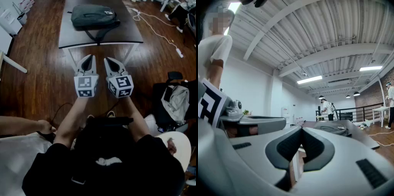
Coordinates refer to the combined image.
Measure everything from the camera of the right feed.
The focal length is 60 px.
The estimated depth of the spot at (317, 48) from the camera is 155.0 centimeters.
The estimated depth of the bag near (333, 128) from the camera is 60.4 centimeters.
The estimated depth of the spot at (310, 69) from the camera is 269.3 centimeters.
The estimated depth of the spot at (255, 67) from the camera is 197.0 centimeters.
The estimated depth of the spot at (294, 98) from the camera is 410.0 centimeters.
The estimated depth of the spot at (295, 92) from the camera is 425.5 centimeters.
